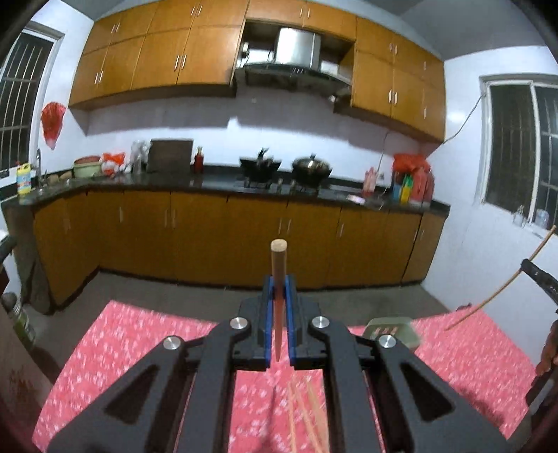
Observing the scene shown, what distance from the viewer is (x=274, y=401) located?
27.5 cm

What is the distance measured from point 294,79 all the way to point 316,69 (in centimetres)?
19.9

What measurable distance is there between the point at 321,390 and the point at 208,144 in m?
1.85

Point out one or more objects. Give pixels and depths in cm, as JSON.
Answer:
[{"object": "green utensil holder", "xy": [395, 327], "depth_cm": 29.6}, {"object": "wooden chopstick", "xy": [279, 266], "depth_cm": 10.3}, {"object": "red floral tablecloth", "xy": [139, 343], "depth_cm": 32.2}]

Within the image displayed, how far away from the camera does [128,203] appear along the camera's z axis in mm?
1219

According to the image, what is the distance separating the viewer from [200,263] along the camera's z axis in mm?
1438

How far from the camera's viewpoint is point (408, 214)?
1.53 metres

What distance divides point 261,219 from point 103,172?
152.4 centimetres

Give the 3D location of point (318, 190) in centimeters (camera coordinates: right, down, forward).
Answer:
(29.6, -27.3, 158.7)

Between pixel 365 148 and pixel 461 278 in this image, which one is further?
pixel 365 148

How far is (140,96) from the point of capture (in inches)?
52.16

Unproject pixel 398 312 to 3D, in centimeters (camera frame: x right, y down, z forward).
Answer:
(96.1, 68.5, 144.6)

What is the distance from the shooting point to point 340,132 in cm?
181.6

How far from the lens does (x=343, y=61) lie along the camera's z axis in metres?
1.46

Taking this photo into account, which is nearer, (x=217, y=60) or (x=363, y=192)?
(x=217, y=60)

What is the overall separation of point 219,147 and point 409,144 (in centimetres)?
194.4

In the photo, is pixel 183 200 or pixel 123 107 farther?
pixel 123 107

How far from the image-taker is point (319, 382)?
1.049 feet
